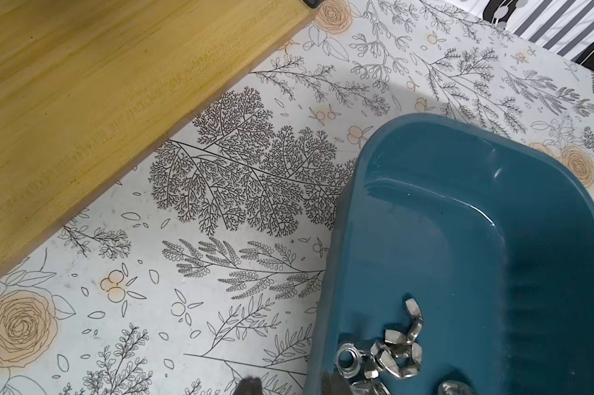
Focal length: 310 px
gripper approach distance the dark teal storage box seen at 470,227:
5.8 in.
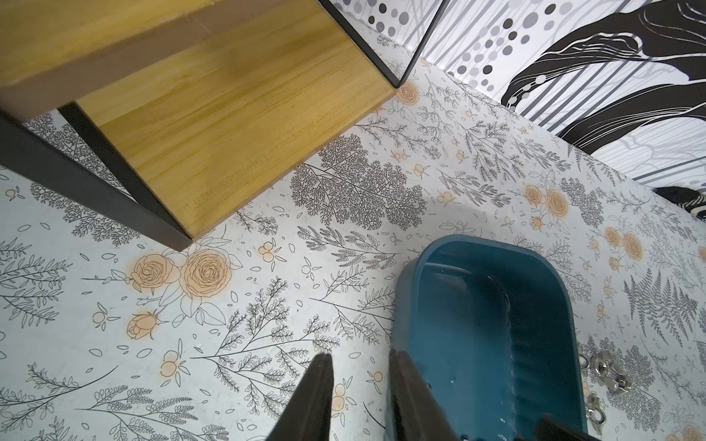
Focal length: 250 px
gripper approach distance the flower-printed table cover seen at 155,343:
2.8 in.
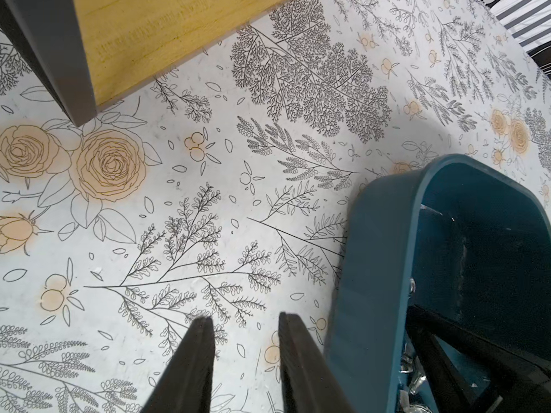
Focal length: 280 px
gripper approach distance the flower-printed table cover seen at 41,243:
2.0 in.
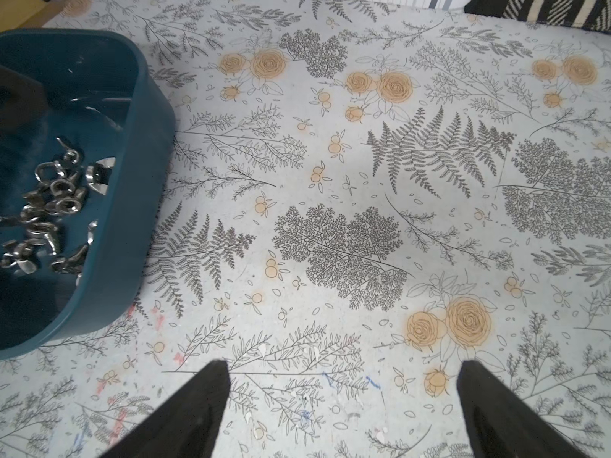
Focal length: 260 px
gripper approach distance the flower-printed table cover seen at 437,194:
7.1 in.
